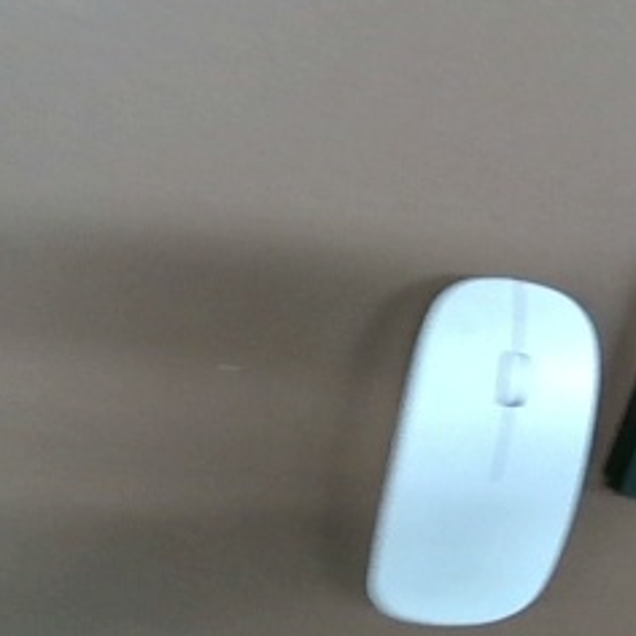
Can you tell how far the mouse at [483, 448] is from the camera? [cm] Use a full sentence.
The mouse at [483, 448] lies at roughly 31.2 cm from the camera.
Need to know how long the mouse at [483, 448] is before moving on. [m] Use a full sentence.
A ruler laid along the mouse at [483, 448] would read about 0.113 m.
